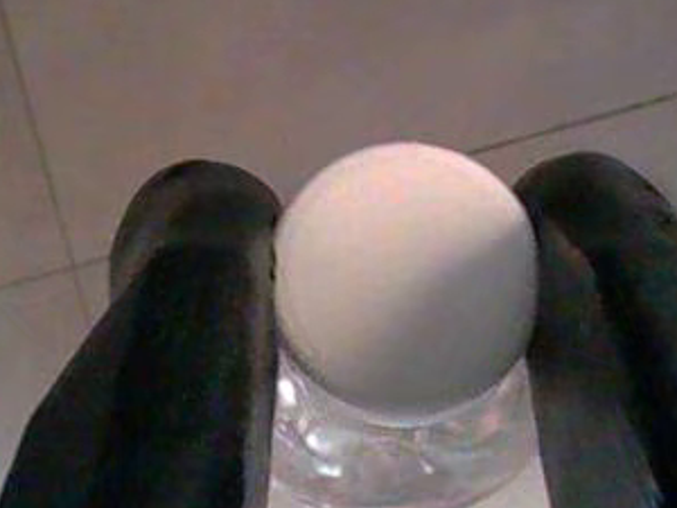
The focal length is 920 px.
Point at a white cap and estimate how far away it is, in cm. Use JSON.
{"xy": [405, 247], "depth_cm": 8.4}
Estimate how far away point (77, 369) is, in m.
0.066
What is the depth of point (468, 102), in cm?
66.1
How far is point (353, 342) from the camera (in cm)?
8.2
